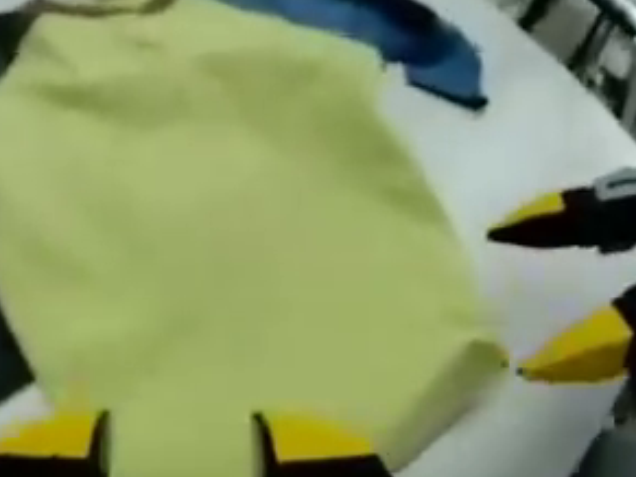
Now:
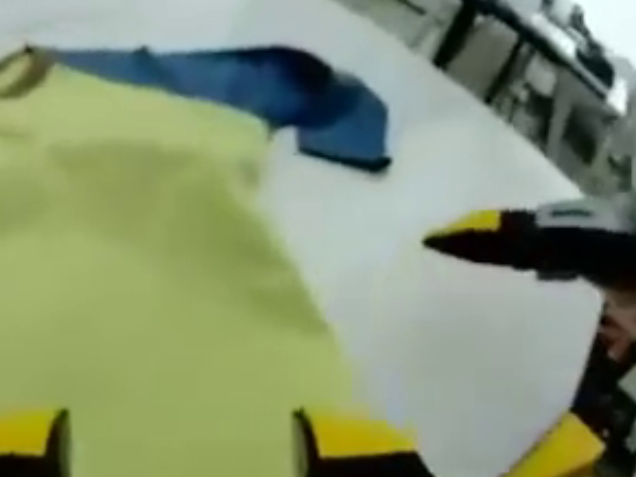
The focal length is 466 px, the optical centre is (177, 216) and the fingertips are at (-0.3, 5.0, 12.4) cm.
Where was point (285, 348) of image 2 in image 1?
[411, 240]
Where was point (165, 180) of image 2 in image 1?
[293, 93]
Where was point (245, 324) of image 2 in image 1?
[374, 217]
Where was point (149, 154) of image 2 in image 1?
[278, 70]
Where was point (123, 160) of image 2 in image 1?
[254, 73]
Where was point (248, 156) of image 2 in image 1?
[366, 81]
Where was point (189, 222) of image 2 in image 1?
[317, 128]
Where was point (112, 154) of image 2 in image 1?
[244, 67]
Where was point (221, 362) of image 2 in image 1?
[358, 244]
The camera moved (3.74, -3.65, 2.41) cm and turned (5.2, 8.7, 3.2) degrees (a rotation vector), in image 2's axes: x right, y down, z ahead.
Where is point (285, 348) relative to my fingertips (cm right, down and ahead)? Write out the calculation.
Same point in image 1: (411, 240)
Lens distortion: large, but it has little effect on this depth
Corrected for the turn = (411, 240) rotated by (-5.2, -8.7, -3.2) degrees = (331, 269)
Disparity in y = 269 - 348 = -79 px
Pixels from centre = 269 - 216 = 53 px
Depth = (focal length · move down - pixels from centre · move ahead) / disparity = (466 · (-3.65) - 53 · 2.41) / (-79) = (-1700.9 - 127.73) / (-79) = -1828.63 / (-79) = 23.1 cm
Right of the camera ≈ 5.6 cm
Down from the camera ≈ 6.9 cm
From the fingertips = (right, down, depth) - fingertips = (5.6, 6.9, 23.1) - (-0.3, 5.0, 12.4) = (5.9, 1.9, 10.7) cm
Between the fingers? no
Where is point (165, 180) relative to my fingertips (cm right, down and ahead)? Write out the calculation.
Same point in image 1: (293, 93)
Lens distortion: too large to triangulate
Depth ≈ 26.7 cm
Right of the camera = (x - centre x) · depth / focal length = (165 - 177) · 26.7 / 466 = -0.7 cm
Down from the camera = (y - centre y) · depth / focal length = (180 - 216) · 26.7 / 466 = -2.1 cm
From the fingertips = (right, down, depth) - fingertips = (-0.7, -2.1, 26.7) - (-0.3, 5.0, 12.4) = (-0.4, -7.1, 14.3) cm
Between the fingers? no
